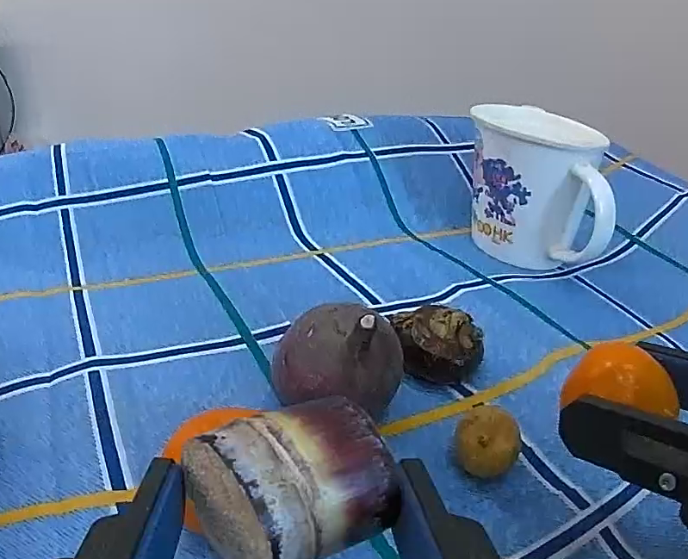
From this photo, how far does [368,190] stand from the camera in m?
0.395

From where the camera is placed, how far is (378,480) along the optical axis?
0.331 ft

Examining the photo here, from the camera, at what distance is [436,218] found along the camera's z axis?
40.7 cm

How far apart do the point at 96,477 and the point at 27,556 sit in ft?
0.138

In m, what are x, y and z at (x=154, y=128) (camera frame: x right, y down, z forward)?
(-0.536, -0.448, 1.426)

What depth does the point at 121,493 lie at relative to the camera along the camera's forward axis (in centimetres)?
16.6

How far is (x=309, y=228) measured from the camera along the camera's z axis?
1.218 feet

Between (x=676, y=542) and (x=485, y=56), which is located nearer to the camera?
(x=676, y=542)

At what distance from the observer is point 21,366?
22.1 cm

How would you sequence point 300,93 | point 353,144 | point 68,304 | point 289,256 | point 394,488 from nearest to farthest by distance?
point 394,488 → point 68,304 → point 289,256 → point 353,144 → point 300,93

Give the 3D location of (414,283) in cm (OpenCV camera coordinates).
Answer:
(4.3, 0.2, 31.8)

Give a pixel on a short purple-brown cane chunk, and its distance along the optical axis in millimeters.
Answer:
(295, 500), 92 millimeters

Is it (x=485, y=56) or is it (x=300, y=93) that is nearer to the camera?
(x=485, y=56)

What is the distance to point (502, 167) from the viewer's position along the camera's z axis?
32.7 cm

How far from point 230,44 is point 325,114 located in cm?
31.5

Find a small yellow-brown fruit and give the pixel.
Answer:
(486, 442)

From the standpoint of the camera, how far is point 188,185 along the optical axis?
1.158ft

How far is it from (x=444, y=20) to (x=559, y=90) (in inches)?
12.45

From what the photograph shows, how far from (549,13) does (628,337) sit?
1080 millimetres
